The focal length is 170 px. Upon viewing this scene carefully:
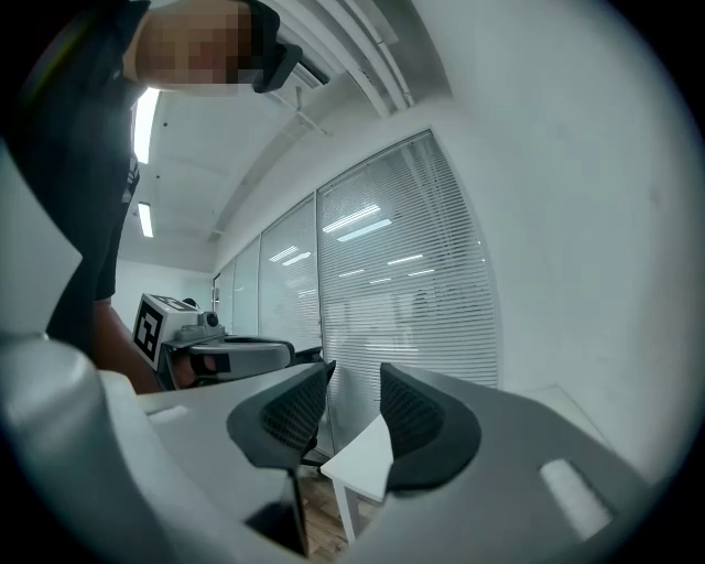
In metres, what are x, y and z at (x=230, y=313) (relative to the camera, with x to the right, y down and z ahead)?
(-2.331, 0.628, 2.747)

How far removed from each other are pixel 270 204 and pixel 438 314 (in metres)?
2.527

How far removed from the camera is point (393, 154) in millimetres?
1106

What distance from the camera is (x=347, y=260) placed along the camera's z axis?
4.038 ft

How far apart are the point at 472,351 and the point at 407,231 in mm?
771

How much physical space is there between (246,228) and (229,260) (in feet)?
3.123

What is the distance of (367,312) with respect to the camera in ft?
3.531

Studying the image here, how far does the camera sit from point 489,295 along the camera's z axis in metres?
0.685

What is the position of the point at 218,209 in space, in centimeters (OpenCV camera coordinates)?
(-302.6, -160.5, 300.0)

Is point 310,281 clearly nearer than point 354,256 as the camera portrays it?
No

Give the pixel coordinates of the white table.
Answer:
(370, 464)

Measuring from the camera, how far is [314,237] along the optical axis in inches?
58.40

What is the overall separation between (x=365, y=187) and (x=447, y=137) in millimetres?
724

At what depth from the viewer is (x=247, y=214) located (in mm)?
2772

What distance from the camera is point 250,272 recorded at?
2.313 m

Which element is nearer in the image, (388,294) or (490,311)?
(490,311)

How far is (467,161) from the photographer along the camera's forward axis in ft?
2.522
